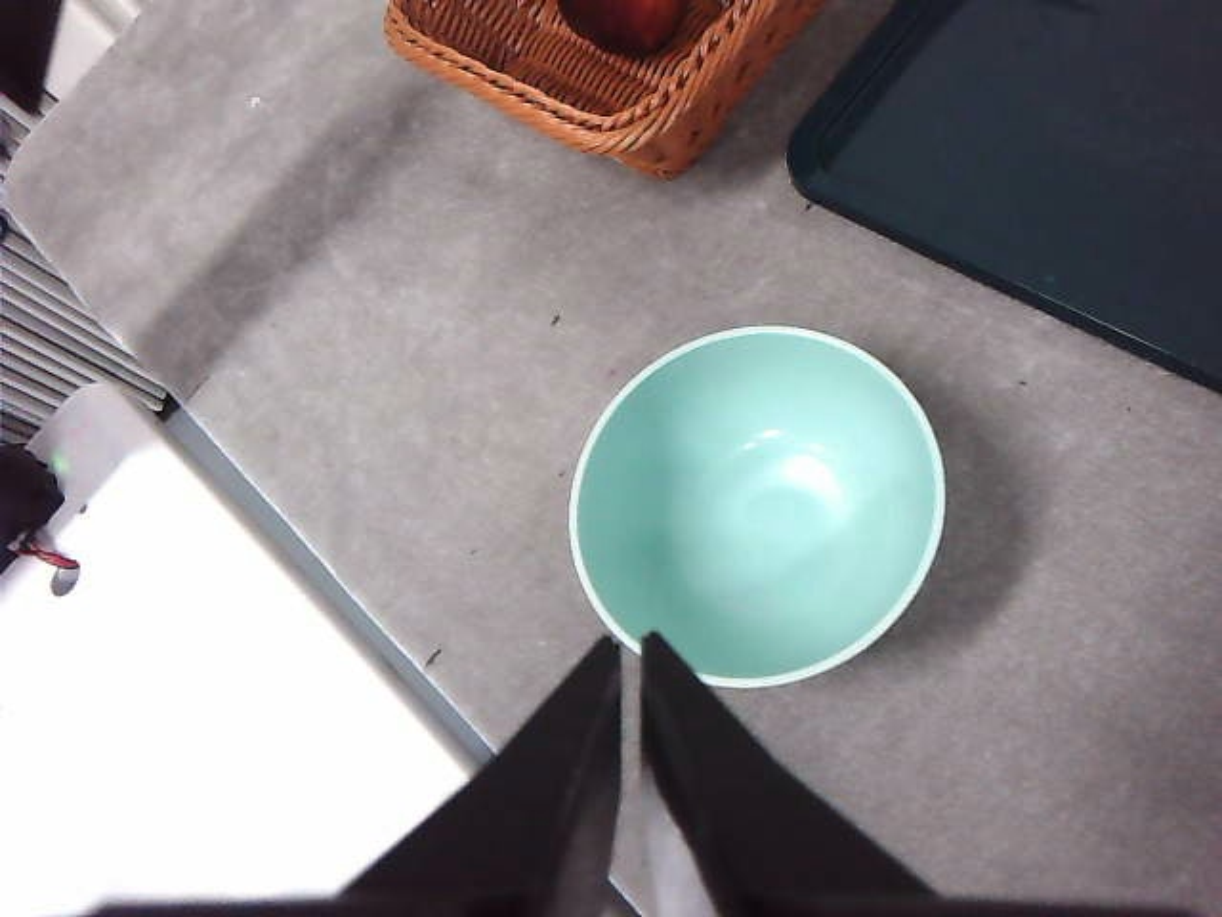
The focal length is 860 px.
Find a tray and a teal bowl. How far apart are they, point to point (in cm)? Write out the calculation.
Tray: pixel (1068, 172), depth: about 32.7 cm
Teal bowl: pixel (758, 503), depth: about 31.6 cm
Difference across the image: about 17.1 cm
Depth difference = 32.7 - 31.6 = 1.1 cm
Total distance = sqrt(difference across the image^2 + depth difference^2) = sqrt(17.1^2 + 1.1^2) = 17.1 cm
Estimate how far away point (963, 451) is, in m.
0.307
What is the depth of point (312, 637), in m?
0.376
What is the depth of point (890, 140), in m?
0.361
